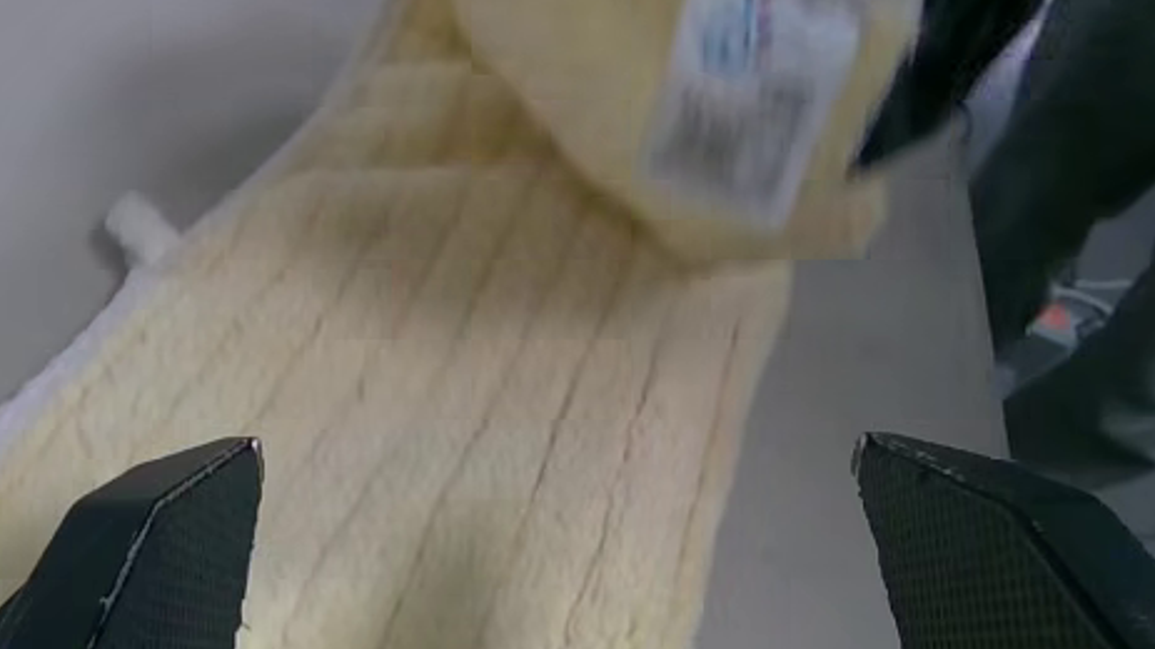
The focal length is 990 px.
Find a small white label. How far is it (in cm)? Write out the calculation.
Location: (762, 61)
Endpoints: (671, 62), (823, 124)
Size in the image = √((823 - 671)² + (124 - 62)²) = 164 px
True size ≈ 2.5 cm
Distance from the camera = focal length · true size / size in the image = 990 · 2.5 / 164 = 15.1 cm
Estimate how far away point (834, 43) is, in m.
0.139
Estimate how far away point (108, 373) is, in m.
0.172
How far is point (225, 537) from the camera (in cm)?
9.4
